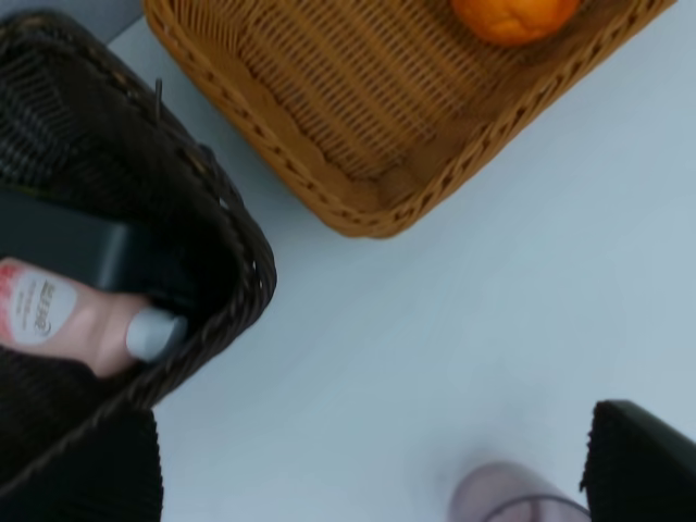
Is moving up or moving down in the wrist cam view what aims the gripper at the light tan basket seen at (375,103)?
Up
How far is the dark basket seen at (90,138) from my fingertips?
322 millimeters
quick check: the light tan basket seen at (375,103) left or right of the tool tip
Right
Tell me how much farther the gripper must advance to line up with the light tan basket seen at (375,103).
299 millimeters
